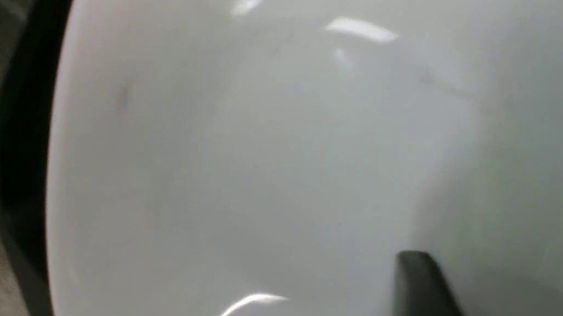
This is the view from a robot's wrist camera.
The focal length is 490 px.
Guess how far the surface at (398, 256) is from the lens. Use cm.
From the viewpoint of this photo, the surface at (398, 256) is 12.0 cm away.
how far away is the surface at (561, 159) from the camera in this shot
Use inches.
From the viewpoint of this photo, the surface at (561, 159) is 4.4 in away.
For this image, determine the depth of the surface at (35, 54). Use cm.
From the viewpoint of this photo, the surface at (35, 54) is 14.2 cm away.
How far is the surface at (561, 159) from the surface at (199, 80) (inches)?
The estimated distance from the surface at (199, 80) to the surface at (561, 159) is 3.6 in.
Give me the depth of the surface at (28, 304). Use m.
In this image, the depth of the surface at (28, 304) is roughly 0.144 m.
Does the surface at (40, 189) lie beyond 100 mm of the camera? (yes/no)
yes
